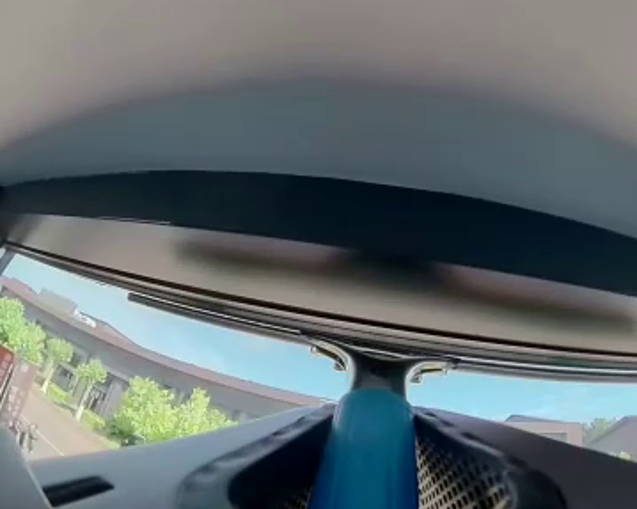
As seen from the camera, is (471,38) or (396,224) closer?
(471,38)

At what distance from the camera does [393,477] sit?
0.06 meters

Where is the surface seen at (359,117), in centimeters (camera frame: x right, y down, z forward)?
(1.8, -7.0, 12.8)

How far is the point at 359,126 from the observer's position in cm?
13.2

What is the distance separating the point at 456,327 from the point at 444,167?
0.09 metres

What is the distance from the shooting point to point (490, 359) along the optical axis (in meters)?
0.13

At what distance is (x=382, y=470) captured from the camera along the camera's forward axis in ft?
0.21

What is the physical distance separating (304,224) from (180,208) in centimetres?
8.8

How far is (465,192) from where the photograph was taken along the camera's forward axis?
133mm

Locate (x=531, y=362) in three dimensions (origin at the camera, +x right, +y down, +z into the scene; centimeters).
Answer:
(13.2, 6.8, 12.5)

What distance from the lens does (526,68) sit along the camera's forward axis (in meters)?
0.08

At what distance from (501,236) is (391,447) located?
0.12m

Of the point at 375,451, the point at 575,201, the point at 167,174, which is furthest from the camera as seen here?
the point at 167,174

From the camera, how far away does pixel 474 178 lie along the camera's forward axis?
130mm

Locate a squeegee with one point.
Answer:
[369,369]

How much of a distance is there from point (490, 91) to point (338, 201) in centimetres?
9.6

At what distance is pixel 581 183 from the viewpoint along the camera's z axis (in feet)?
0.34

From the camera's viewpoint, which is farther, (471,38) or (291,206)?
(291,206)
